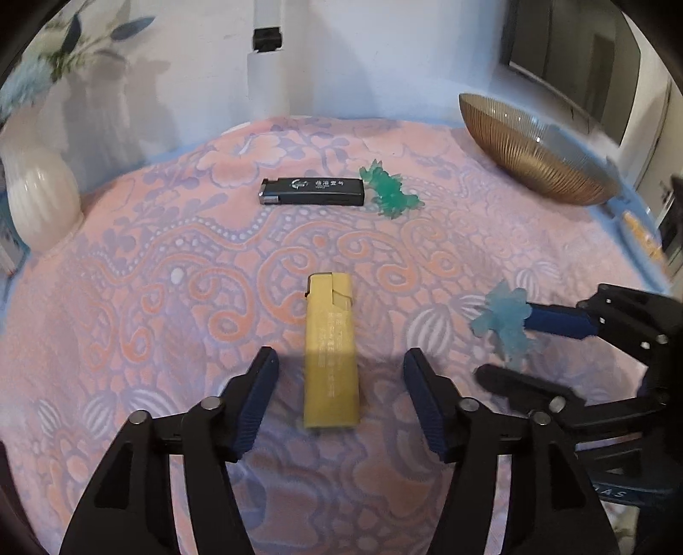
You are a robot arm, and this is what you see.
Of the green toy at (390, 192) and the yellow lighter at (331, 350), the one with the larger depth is the green toy.
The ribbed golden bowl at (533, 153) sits 0.186 meters from the camera.
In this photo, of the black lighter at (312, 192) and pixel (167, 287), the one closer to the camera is pixel (167, 287).
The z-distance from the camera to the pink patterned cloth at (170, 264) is 0.151 meters.
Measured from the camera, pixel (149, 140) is 0.262 meters away.
